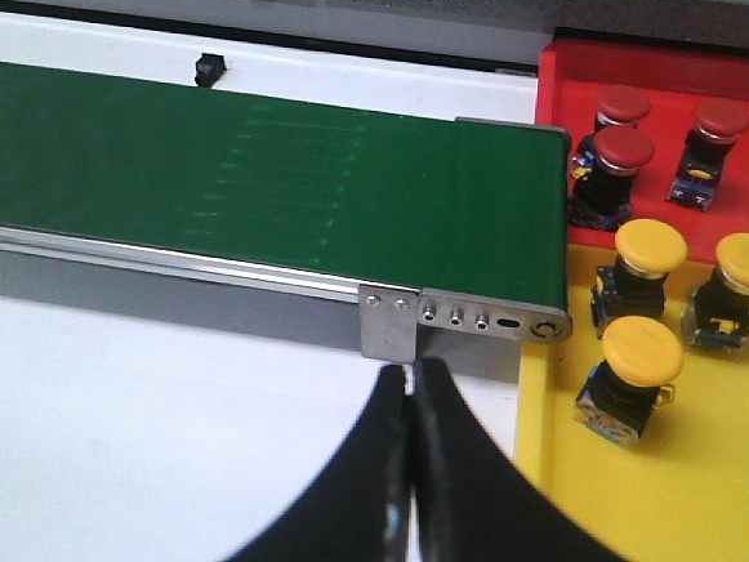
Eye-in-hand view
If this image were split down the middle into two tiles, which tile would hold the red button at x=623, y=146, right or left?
right
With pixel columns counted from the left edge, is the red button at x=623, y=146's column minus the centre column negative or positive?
positive
